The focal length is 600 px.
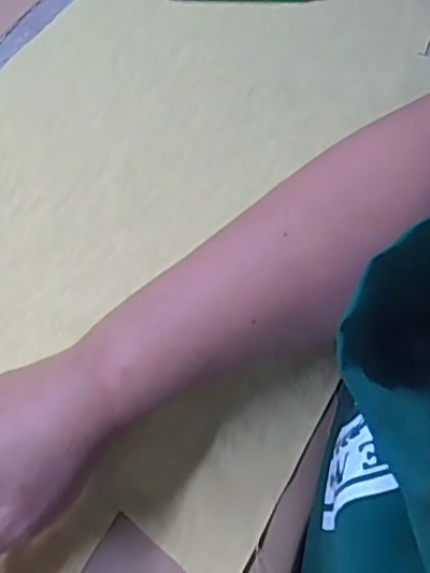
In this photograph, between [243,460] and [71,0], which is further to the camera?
[71,0]

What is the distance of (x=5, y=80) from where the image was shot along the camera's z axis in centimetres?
38.1

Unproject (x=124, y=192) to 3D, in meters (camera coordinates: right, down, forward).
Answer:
(-0.057, -0.059, 0.368)

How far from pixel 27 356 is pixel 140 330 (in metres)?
0.104

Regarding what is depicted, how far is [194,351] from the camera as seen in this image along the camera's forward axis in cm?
25.9

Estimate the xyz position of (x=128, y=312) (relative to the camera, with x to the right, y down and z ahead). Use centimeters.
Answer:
(-3.9, 1.1, 27.4)

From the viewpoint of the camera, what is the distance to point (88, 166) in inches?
14.64

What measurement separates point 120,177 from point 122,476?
17.0cm

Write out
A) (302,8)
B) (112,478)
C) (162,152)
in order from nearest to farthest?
(112,478), (162,152), (302,8)

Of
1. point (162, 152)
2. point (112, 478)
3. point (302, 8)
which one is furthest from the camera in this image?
point (302, 8)

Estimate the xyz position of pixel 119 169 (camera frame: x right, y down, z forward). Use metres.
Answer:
(-0.061, -0.075, 0.373)

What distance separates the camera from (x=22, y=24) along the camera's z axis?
15.74 inches

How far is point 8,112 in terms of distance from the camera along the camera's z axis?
37.4 cm

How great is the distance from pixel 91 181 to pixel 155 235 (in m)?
0.055

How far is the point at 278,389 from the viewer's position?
12.95 inches

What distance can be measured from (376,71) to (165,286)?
0.247 meters

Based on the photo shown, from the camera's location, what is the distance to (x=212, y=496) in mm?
313

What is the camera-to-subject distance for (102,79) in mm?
391

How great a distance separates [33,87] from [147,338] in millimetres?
218

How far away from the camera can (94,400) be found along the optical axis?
9.99 inches

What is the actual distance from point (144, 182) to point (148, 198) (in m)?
0.011

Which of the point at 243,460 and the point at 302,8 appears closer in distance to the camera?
the point at 243,460
